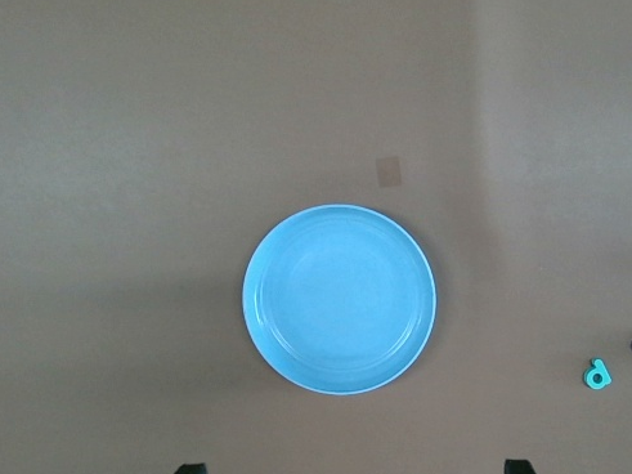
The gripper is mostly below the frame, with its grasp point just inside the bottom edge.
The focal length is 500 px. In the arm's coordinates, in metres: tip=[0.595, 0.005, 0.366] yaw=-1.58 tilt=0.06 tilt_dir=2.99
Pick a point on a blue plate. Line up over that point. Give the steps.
Blue plate: pixel (339, 284)
Where the gripper would land: (383, 288)
Error right in the image ≈ -0.048 m
Error up in the image ≈ 0.006 m
Image right, in the arm's axes = (cos(yaw), sin(yaw)) = (cos(-1.58), sin(-1.58)) = (-0.009, -1.000)
Image up, in the arm's axes = (-sin(yaw), cos(yaw)) = (1.000, -0.009)
Move = error right · image right + error up · image up = -0.048 · (-0.009, -1.000) + 0.006 · (1.000, -0.009) = (0.006, 0.048) m
New position = tip + move = (0.595, 0.005) + (0.006, 0.048) = (0.601, 0.053) m
Distance to move = √(0.006² + 0.048²) = 0.048 m
Lined up before the move (within 0.02 m)? 0.048 ≥ 0.02, so no
